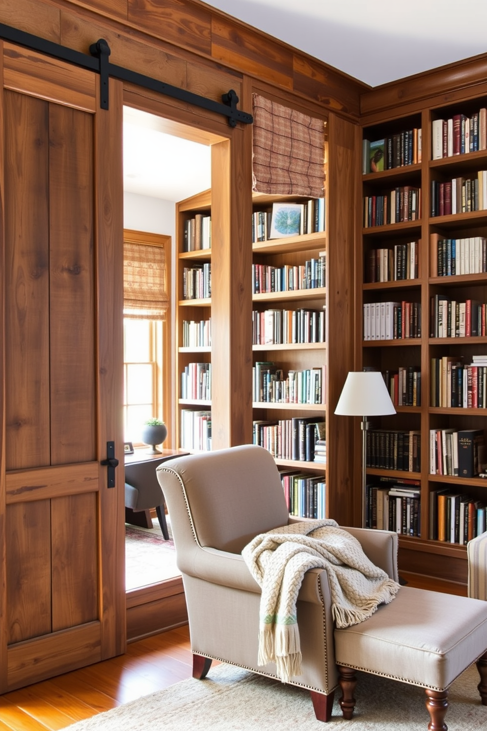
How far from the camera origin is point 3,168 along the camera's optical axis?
2738 mm

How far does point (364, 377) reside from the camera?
4023 millimetres

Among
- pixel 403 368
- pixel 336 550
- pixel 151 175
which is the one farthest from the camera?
pixel 151 175

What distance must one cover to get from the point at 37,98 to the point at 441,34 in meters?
2.17

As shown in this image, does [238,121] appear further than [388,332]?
No

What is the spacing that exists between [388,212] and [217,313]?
57.3 inches

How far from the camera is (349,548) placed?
2738mm

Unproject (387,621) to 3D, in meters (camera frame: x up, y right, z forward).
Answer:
(-0.92, 0.52, 2.50)

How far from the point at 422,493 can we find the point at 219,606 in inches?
76.2

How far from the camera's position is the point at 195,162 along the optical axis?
5059 mm

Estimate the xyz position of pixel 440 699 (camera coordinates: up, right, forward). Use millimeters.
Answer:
(-1116, 659, 2316)

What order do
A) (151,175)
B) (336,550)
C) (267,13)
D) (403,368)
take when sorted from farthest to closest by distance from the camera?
(151,175) → (403,368) → (267,13) → (336,550)

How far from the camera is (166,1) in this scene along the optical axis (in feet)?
10.8

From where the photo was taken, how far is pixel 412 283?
4305mm

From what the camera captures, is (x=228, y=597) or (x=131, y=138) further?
(x=131, y=138)

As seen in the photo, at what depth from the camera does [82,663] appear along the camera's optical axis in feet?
9.85

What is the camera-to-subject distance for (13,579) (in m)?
2.78

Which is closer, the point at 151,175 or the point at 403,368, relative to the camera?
the point at 403,368

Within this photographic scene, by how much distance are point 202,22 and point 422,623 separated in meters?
2.94

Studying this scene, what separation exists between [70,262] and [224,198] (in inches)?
42.5

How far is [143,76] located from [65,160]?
0.60 metres

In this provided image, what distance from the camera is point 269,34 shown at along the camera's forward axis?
3.74m

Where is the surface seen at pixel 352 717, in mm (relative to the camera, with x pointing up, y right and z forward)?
(-1285, 397, 2529)
